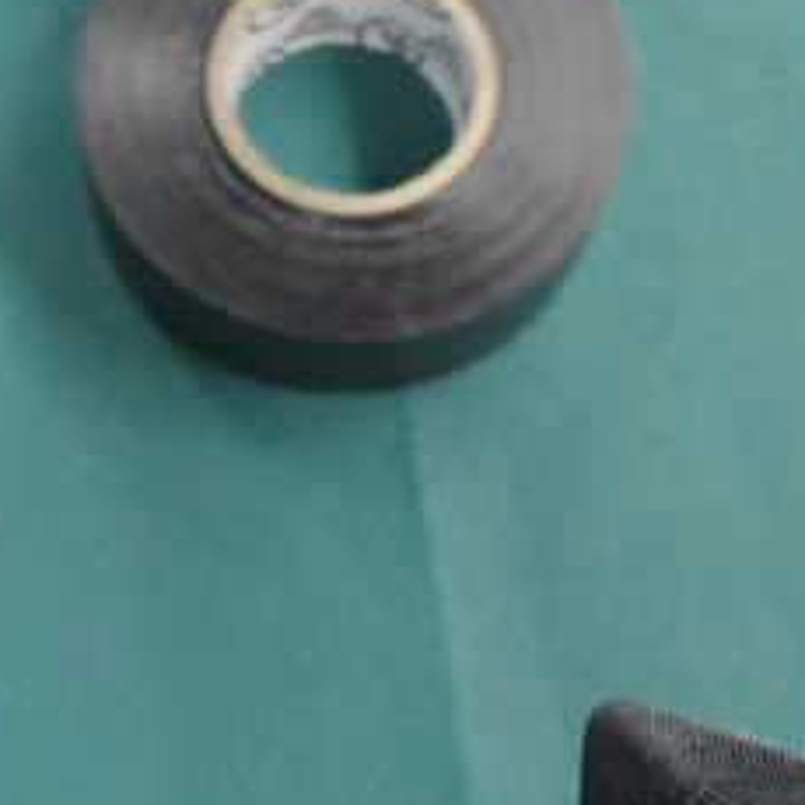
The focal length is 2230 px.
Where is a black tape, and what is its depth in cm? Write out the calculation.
Location: (306, 295)
Edges: (78, 115), (628, 115)
Apparent size = 628 - 78 = 550 px
Physical size ≈ 7.0 cm
Depth = focal length · physical size / apparent size = 2230 · 7.0 / 550 = 28.4 cm
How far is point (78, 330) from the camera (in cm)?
29.5
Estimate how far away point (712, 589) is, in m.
0.285
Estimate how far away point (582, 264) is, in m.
0.297
